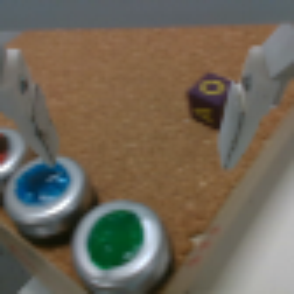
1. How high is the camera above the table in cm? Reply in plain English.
The camera is at 26.2 cm.
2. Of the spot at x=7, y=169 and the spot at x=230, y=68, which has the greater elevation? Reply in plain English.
It's the spot at x=7, y=169.
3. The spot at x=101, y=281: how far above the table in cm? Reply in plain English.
It's 3.2 cm up.
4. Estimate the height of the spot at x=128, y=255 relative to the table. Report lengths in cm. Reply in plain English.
Its height is 3.7 cm.
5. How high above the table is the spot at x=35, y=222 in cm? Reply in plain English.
It's 3.7 cm up.
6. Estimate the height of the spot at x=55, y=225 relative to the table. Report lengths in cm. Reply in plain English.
Its height is 3.0 cm.
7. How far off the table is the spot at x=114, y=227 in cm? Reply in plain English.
It's 3.9 cm up.
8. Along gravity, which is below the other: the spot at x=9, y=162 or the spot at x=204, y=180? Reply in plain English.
The spot at x=204, y=180 is lower.
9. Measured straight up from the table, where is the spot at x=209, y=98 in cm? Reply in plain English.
Its height is 3.5 cm.
